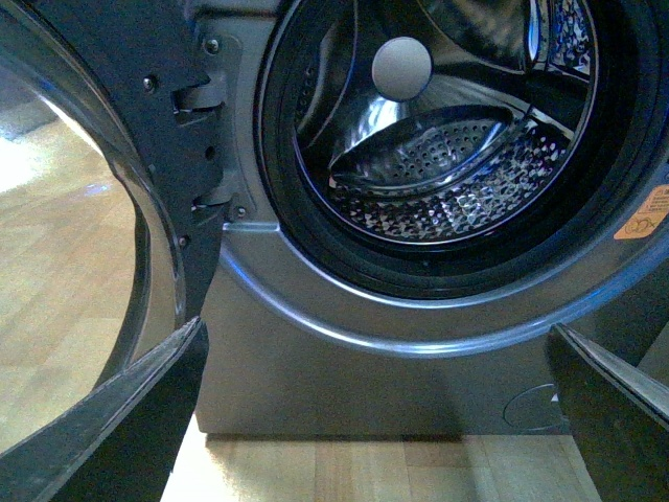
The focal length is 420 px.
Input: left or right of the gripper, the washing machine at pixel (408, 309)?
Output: right
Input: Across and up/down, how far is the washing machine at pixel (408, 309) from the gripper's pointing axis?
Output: 7.9 cm right and 23.6 cm down
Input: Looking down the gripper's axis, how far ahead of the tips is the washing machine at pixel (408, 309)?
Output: 32.1 cm
